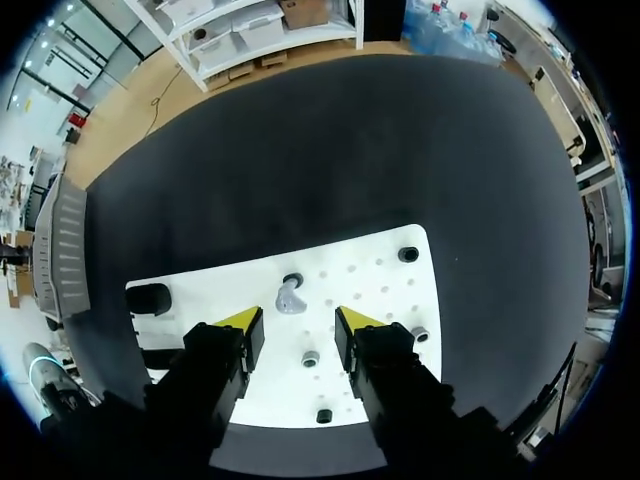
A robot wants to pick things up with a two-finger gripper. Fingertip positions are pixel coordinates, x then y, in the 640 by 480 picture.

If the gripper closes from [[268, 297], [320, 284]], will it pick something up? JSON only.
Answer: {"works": true}

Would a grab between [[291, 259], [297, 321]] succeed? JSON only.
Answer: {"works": true}

